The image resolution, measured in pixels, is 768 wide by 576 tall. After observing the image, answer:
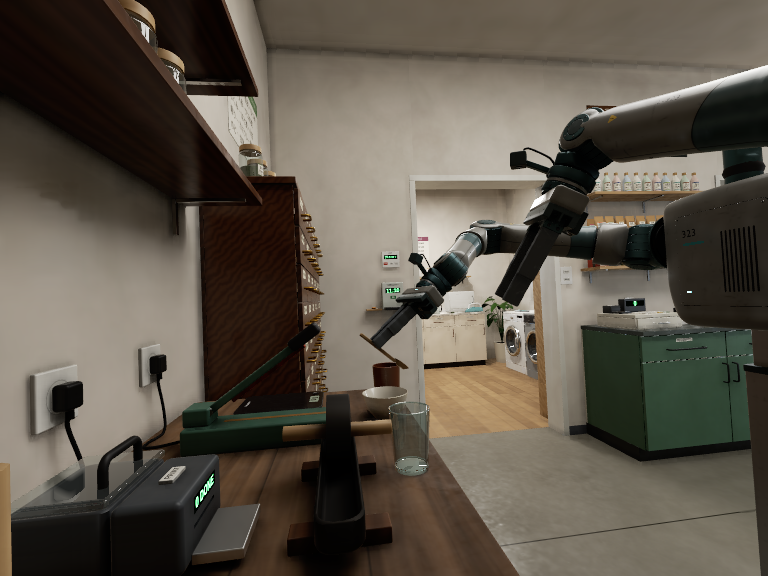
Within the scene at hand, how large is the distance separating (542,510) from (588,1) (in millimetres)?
3080

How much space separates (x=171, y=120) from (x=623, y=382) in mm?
2884

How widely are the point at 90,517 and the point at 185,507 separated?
0.280 feet

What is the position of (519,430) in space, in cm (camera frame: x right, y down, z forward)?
(111.4, 117.2, 299.9)

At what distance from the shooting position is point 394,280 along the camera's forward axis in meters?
2.72

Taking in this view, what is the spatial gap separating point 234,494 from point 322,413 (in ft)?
0.79

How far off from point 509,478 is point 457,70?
292.7 centimetres

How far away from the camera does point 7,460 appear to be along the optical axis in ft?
1.54

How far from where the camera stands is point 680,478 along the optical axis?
7.032 feet

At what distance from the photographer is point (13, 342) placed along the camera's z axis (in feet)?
1.59

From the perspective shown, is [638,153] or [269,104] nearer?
[638,153]

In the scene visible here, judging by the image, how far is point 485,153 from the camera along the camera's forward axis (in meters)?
2.84

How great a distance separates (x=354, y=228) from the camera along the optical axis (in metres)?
2.69

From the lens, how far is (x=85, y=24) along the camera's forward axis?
0.37m

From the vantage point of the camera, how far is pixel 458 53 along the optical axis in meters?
2.81

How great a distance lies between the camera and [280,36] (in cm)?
254.3

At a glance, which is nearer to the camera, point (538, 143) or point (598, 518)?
point (598, 518)

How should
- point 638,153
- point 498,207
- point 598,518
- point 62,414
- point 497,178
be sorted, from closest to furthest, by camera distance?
point 638,153 → point 62,414 → point 598,518 → point 497,178 → point 498,207

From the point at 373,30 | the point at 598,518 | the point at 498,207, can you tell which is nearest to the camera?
the point at 598,518

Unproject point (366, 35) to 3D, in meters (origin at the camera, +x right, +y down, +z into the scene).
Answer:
(-0.123, -1.779, 2.570)

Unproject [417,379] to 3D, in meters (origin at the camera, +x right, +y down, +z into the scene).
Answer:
(0.249, 0.681, 2.714)

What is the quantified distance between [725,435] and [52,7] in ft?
11.42
